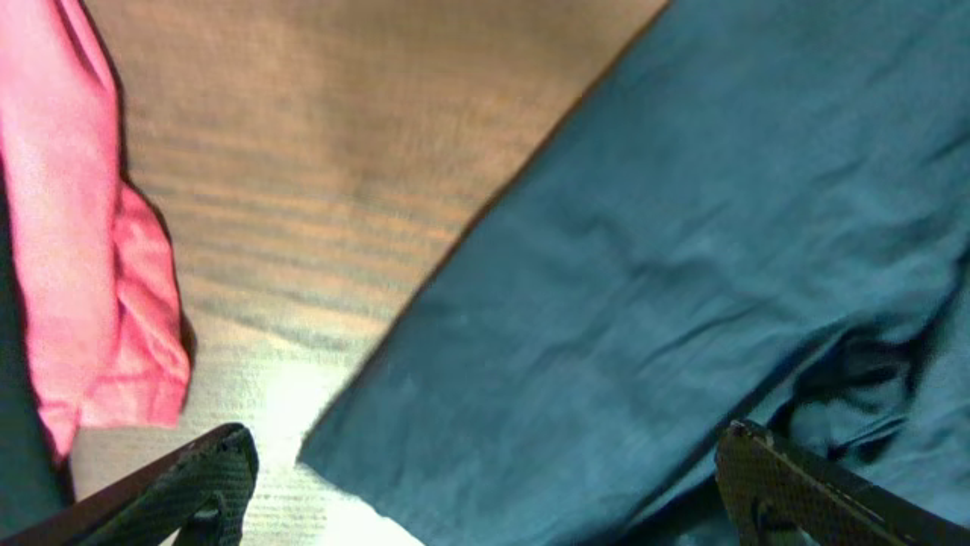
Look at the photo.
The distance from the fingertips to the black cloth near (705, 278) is 20.6 cm.
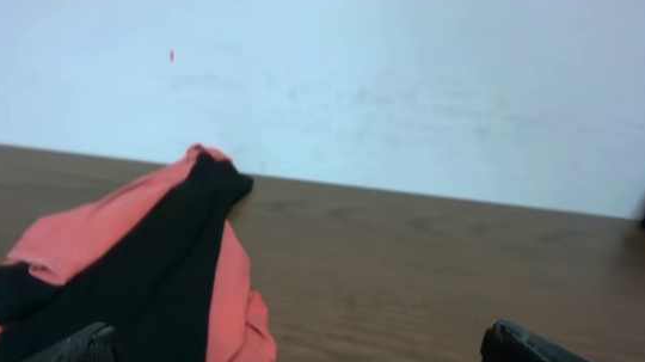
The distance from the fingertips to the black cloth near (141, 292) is 26.0 cm.
